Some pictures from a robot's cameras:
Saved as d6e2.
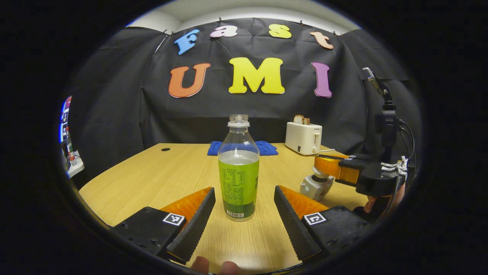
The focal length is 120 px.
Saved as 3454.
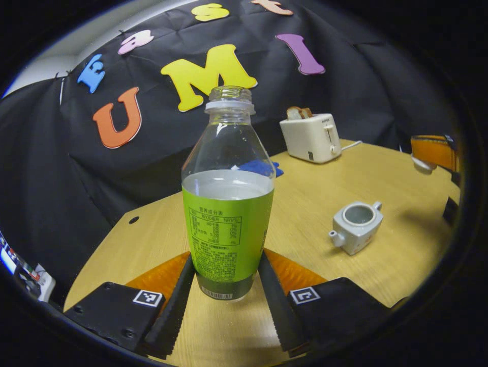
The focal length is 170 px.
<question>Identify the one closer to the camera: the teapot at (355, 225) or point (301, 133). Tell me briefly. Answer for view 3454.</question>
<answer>That would be the teapot at (355, 225).</answer>
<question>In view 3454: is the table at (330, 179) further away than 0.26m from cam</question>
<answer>yes</answer>
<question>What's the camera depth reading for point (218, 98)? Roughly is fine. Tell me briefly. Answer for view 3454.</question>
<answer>It's 0.09m away.</answer>
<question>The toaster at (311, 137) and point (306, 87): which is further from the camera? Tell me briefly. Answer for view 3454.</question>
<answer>Farther: point (306, 87)</answer>
